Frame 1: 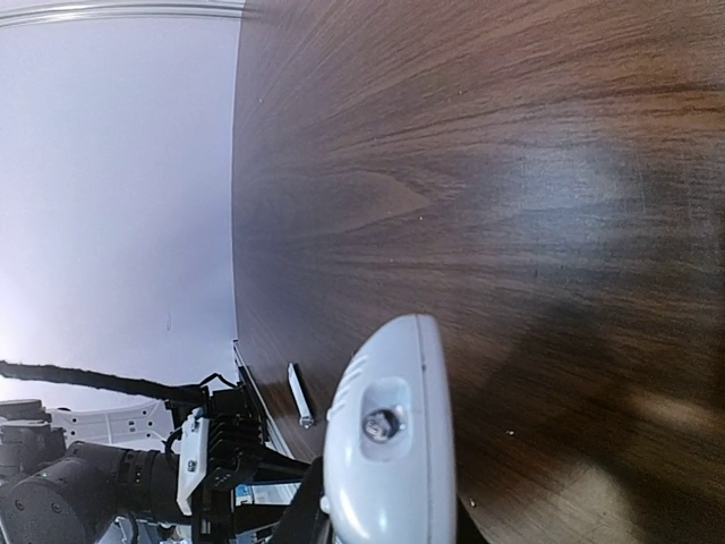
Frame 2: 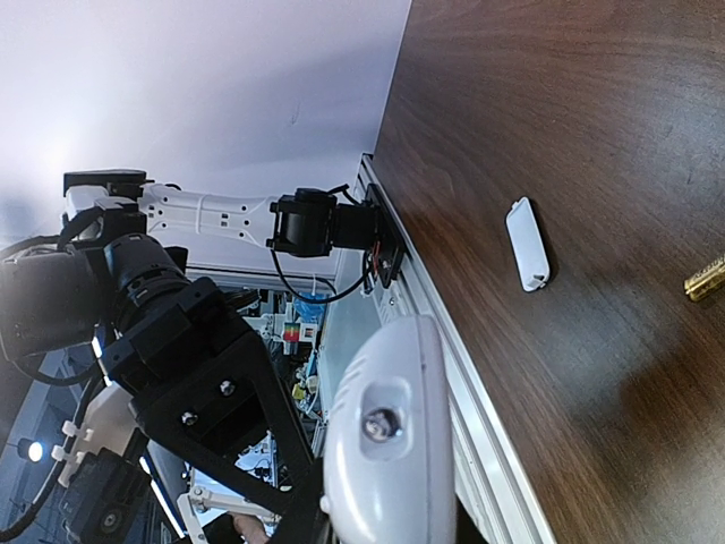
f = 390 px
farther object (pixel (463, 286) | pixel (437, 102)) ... pixel (437, 102)
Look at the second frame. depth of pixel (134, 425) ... 0.160 m
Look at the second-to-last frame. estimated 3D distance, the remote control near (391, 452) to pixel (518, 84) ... 0.105 m
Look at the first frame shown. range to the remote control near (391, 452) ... 0.047 m
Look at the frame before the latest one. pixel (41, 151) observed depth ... 0.543 m
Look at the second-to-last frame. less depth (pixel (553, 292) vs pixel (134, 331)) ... pixel (553, 292)
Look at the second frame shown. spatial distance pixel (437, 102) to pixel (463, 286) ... 0.213 m
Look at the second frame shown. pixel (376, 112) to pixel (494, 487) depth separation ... 0.401 m
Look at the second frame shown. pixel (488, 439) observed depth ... 0.255 m
